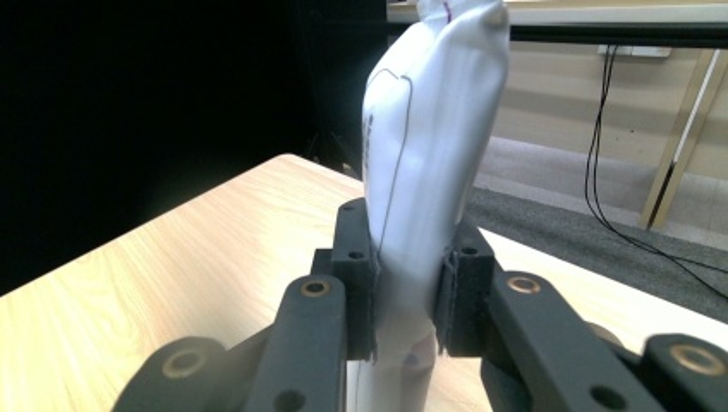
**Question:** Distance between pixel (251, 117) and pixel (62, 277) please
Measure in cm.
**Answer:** 91.2

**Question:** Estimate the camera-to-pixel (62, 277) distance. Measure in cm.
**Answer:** 48.4

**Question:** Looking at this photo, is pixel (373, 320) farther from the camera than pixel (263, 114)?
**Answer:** no

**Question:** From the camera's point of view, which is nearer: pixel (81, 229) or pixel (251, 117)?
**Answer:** pixel (81, 229)

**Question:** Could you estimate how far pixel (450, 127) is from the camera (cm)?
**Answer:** 6.8

